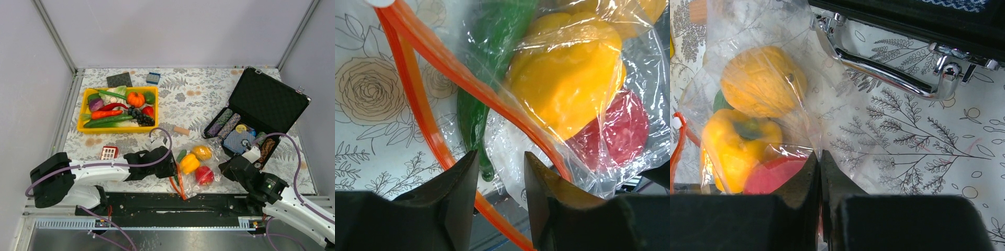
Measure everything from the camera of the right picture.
**Question:** Which is further into the scene, the surface at 983,36 or the surface at 995,235?
**Answer:** surface at 995,235

**Question:** Which is closer to the camera if you compare the apple at pixel 773,175 and the surface at 690,39?
**Answer:** apple at pixel 773,175

**Question:** Let me know the depth of the surface at 994,139. (Unit: mm)
**Answer:** 149

**Question:** Need depth of the surface at 957,152 from the camera. (Unit: mm)
**Answer:** 161

